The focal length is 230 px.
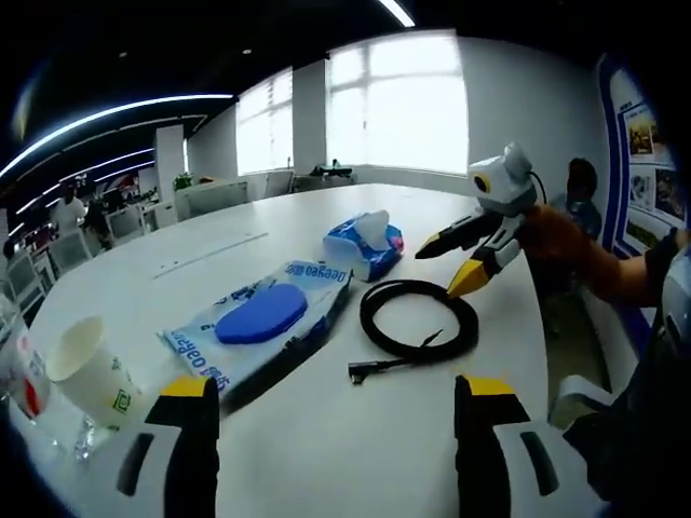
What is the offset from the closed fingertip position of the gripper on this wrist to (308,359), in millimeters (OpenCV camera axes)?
(-27, 26, 61)

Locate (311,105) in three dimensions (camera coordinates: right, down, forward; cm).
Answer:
(-39.2, -207.7, 226.9)

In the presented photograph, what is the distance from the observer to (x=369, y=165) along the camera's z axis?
2.236m

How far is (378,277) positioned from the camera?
0.319 m

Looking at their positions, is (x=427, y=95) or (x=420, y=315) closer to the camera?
(x=420, y=315)

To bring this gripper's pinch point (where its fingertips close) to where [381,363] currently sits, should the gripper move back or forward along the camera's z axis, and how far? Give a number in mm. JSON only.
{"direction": "forward", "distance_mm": 49}

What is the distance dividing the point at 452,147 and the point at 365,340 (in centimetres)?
209.6

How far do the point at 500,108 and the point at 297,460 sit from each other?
2234mm

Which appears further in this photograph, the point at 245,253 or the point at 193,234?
the point at 193,234

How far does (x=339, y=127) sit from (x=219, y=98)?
2.903 meters

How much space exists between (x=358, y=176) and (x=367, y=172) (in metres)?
0.120

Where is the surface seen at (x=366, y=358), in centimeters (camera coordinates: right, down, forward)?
(2.0, 7.5, 18.7)

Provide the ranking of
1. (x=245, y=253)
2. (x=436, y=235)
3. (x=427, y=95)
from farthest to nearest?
(x=427, y=95), (x=245, y=253), (x=436, y=235)

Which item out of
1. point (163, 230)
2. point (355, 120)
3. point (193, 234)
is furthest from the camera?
point (355, 120)

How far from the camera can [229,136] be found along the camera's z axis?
336.1 centimetres

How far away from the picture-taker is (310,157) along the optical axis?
2.583 m

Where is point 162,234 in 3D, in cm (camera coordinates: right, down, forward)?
(-61.9, -12.7, 59.4)

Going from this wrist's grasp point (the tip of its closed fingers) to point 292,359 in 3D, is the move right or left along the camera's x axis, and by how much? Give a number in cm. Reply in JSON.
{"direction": "left", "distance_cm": 4.2}

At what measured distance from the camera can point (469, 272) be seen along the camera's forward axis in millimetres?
208

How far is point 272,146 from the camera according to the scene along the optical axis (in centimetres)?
292.3

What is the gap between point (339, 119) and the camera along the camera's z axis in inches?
87.65

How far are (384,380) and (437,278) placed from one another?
200mm

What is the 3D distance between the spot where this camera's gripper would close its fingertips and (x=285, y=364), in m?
0.078

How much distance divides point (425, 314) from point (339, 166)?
240.8cm

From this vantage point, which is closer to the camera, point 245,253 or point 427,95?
point 245,253

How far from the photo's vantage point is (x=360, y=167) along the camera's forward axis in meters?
2.298

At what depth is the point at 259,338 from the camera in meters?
0.188
